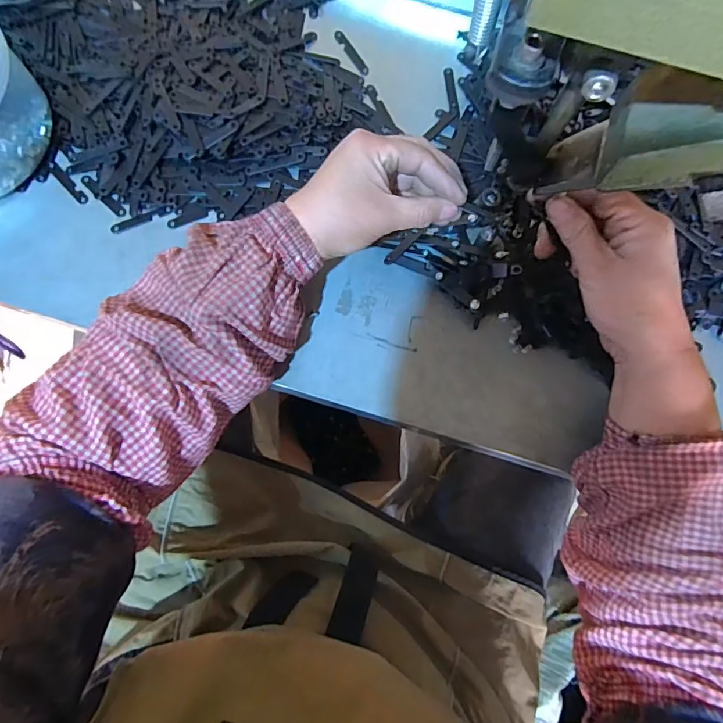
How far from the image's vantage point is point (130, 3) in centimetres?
42.9

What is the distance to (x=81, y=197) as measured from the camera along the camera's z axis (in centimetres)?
38.4

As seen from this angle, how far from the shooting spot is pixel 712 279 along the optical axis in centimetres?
37.5

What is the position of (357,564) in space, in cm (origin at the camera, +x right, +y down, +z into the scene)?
(-0.4, 20.3, 46.0)

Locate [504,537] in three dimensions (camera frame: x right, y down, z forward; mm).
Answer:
(165, 202, 527)

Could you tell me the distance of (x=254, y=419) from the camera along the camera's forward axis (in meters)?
0.66

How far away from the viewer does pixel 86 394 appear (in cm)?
27.8

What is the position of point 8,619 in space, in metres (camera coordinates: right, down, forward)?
(-0.163, 0.119, 0.212)

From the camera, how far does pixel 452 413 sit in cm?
36.0

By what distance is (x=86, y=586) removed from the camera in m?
0.25

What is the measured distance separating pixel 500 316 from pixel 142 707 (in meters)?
0.34

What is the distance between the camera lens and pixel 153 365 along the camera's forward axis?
28.6 centimetres

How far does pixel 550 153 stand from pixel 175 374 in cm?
26.3

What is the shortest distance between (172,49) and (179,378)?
0.31 metres

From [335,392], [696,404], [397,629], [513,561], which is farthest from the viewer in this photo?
[513,561]

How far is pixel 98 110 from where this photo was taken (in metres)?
0.39

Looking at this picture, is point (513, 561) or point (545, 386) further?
point (513, 561)

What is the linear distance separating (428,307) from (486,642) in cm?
37.1

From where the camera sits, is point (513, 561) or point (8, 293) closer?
point (8, 293)

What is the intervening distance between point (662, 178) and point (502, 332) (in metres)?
0.18

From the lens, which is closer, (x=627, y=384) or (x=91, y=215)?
(x=627, y=384)

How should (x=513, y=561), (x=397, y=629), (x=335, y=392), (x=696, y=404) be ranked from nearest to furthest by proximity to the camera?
(x=696, y=404) < (x=335, y=392) < (x=397, y=629) < (x=513, y=561)

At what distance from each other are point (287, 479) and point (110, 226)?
0.34 meters
